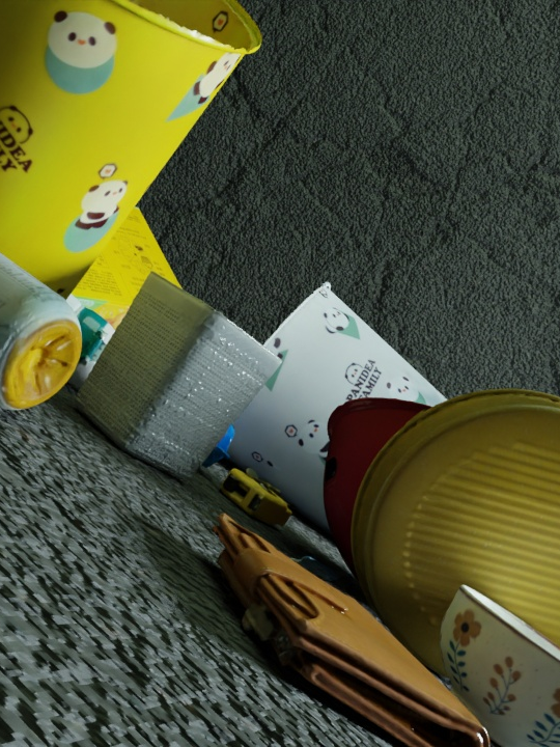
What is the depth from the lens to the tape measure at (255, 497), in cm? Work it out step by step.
Edges: (224, 479), (288, 520)
Real span parallel to the image plane ≈ 6.3 cm
Span in pixels = √((288 - 224)² + (520 - 479)²) = 76 px
Focal length ≈ 950 px
Distance from the camera = focal length · real span / span in pixels = 950 · 6.3 / 76 = 78.8 cm
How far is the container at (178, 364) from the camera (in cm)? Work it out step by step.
Edges: (217, 311), (124, 450)
Real span parallel to the image plane ≈ 12.1 cm
Span in pixels = √((217 - 124)² + (450 - 311)²) = 167 px
Distance from the camera = focal length · real span / span in pixels = 950 · 12.1 / 167 = 68.8 cm
